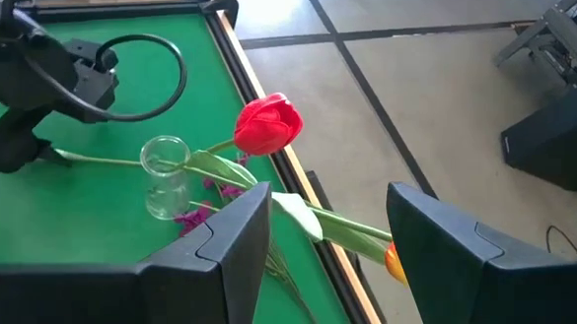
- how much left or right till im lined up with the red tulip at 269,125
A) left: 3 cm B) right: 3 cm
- A) left: 3 cm
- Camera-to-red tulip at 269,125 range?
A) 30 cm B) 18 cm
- B) 18 cm
